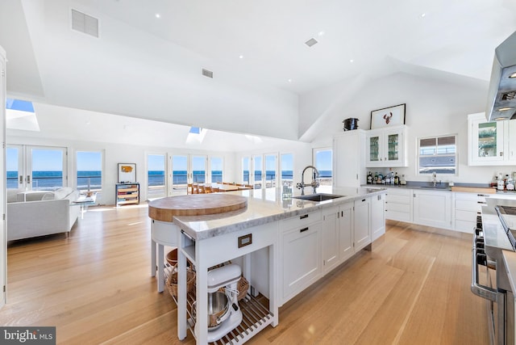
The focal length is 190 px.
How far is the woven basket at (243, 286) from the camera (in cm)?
167.2
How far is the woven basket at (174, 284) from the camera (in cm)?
173.5
